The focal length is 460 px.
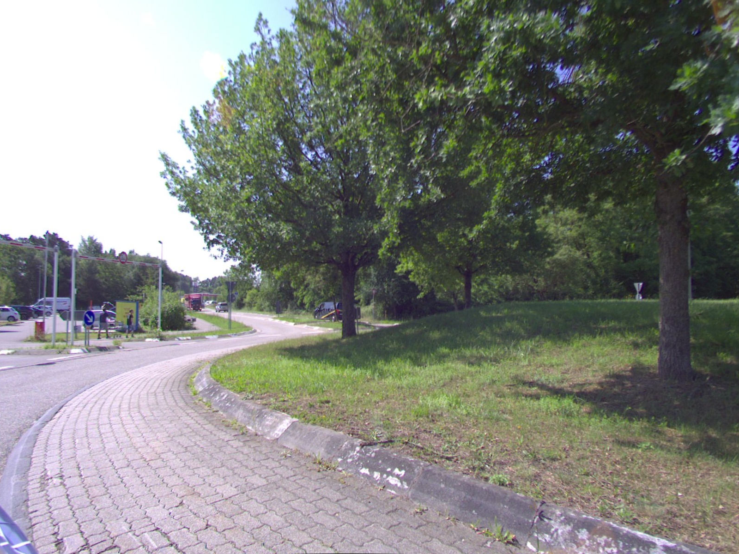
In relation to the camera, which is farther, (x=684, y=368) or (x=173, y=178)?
(x=173, y=178)

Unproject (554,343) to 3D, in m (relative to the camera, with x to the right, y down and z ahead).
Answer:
(3.09, 1.08, 7.85)

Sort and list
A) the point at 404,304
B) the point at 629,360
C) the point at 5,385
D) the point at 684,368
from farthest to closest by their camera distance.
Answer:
the point at 404,304
the point at 5,385
the point at 629,360
the point at 684,368

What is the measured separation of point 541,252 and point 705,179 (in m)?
15.4

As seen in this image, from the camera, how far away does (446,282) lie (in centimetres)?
2248

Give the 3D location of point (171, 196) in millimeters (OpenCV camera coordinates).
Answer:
(-5558, -2179, 12671)

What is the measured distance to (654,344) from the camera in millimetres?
7049

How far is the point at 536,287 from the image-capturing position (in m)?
35.5

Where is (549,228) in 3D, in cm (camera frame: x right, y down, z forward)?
(771, -202, 2021)

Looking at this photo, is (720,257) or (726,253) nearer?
(720,257)

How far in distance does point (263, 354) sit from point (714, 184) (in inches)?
374

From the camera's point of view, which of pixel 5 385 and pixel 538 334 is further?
pixel 5 385

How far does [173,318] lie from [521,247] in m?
28.2

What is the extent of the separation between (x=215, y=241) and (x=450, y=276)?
12651 mm

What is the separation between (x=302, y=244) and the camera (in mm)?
9329

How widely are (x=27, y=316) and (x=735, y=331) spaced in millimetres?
61894

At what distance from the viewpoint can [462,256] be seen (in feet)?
62.9

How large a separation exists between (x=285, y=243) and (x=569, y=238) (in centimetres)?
2983

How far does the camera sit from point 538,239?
1956 cm

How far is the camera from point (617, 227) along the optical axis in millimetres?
41979

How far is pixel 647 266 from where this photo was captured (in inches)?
1515

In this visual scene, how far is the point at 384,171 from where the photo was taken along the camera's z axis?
18.2 ft

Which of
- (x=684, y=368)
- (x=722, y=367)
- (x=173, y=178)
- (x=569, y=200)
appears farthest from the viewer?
(x=173, y=178)
